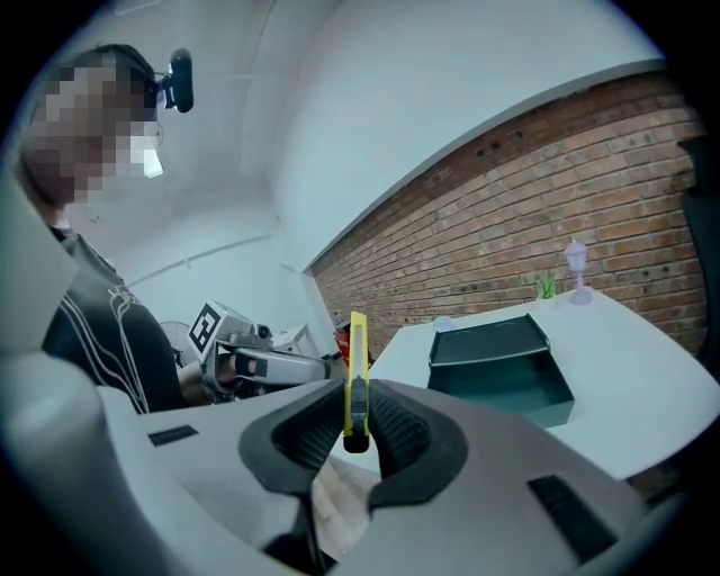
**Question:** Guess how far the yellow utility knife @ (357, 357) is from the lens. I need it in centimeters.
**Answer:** Approximately 11.4 centimeters.

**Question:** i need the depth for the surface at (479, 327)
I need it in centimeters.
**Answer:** Approximately 36.6 centimeters.

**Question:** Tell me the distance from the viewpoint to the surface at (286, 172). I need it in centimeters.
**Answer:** Approximately 158.1 centimeters.

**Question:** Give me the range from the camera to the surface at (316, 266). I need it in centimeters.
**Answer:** Approximately 209.4 centimeters.

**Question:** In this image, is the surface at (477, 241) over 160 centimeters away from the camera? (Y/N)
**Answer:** N.

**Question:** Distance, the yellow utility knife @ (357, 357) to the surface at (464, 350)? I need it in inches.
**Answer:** Approximately 12.4 inches.

